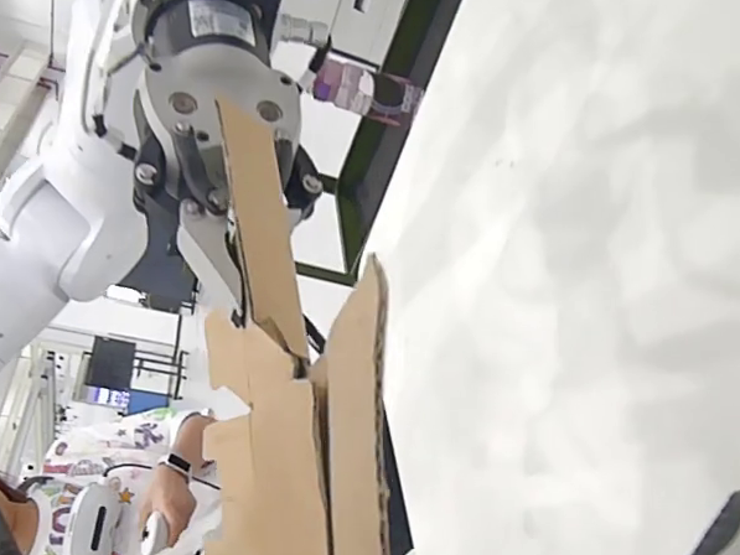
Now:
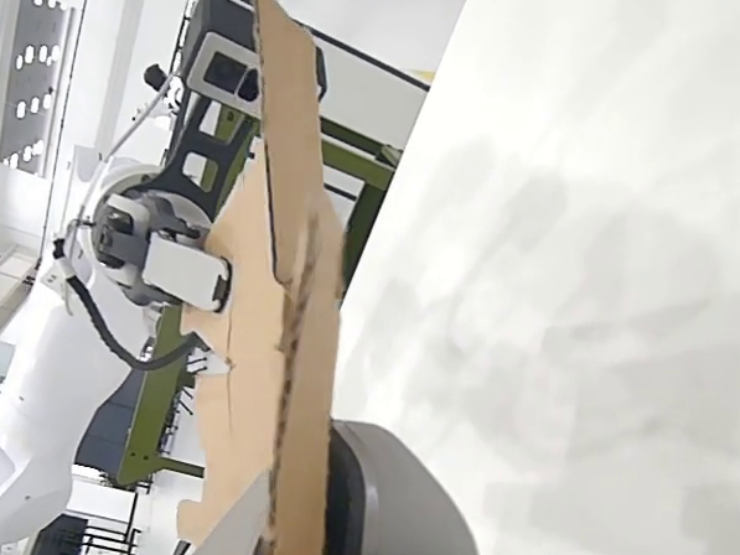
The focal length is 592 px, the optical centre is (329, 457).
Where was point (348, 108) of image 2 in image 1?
out of view
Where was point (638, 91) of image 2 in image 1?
out of view
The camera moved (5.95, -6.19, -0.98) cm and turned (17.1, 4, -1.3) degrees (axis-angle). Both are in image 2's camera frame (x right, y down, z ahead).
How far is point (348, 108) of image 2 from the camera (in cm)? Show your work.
In image 1: out of view, so can't triangulate
Depth by eye ~ 145.4 cm
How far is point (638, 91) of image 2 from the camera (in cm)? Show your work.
In image 1: out of view, so can't triangulate
Depth by eye ~ 27.2 cm
